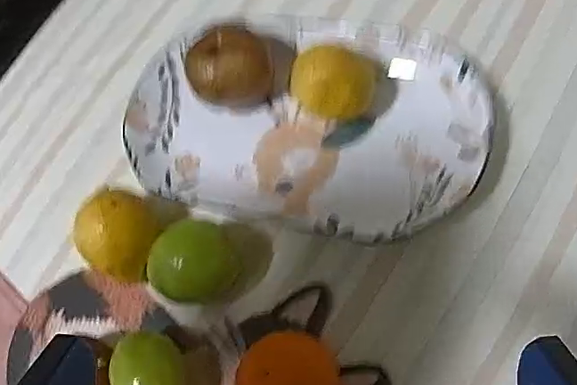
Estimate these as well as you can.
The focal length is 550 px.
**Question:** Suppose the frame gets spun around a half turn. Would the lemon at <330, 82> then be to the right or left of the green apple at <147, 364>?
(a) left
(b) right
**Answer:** a

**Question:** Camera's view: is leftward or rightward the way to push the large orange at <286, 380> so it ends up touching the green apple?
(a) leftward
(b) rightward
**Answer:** a

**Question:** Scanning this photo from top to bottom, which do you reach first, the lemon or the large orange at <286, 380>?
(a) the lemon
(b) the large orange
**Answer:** a

